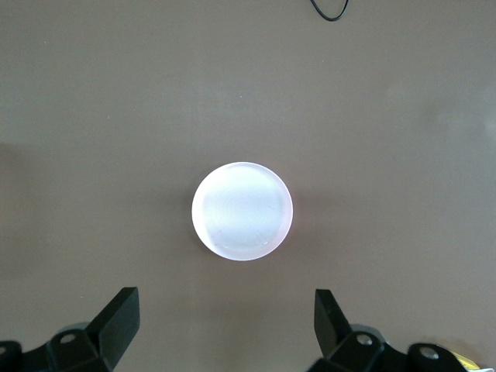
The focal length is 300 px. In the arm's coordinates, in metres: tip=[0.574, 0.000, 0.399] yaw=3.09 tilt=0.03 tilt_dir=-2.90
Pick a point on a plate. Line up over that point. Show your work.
Plate: at (242, 209)
Going straight down, the gripper lands at: (236, 196)
Error right in the picture ≈ 0.010 m
Error up in the picture ≈ -0.025 m
Picture right, in the arm's axes = (cos(yaw), sin(yaw)) = (cos(3.09), sin(3.09)) = (-0.999, 0.052)
Picture up, in the arm's axes = (-sin(yaw), cos(yaw)) = (-0.052, -0.999)
Move = error right · picture right + error up · picture up = 0.010 · (-0.999, 0.052) + (-0.025) · (-0.052, -0.999) = (-0.009, 0.025) m
New position = tip + move = (0.574, 0.000) + (-0.009, 0.025) = (0.565, 0.025) m
Distance to move = √((-0.009)² + 0.025²) = 0.027 m
Lined up to begin with (within 0.02 m)? 0.027 ≥ 0.02, so no
